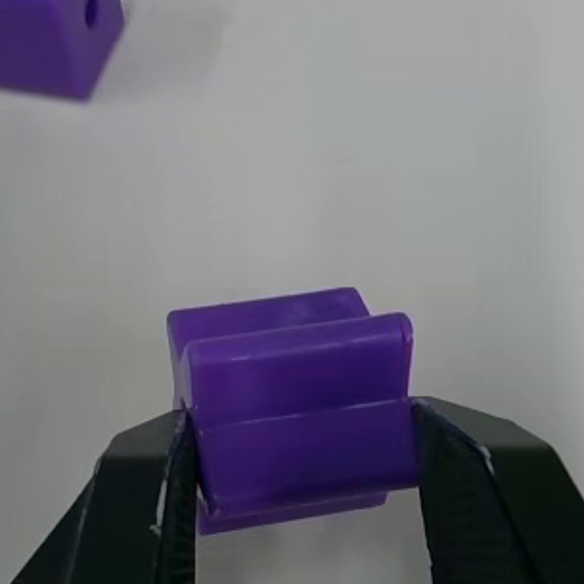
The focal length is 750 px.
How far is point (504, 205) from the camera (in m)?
0.156
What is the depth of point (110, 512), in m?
0.071
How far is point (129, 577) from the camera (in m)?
0.065
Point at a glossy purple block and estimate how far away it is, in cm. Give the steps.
Position in the image: (293, 383)
Edges: (195, 421), (407, 392)
Span in the image = √((407 - 195)² + (421 - 392)²) = 214 px
Actual span ≈ 2.8 cm
Distance from the camera = focal length · actual span / span in the image = 750 · 2.8 / 214 = 9.8 cm
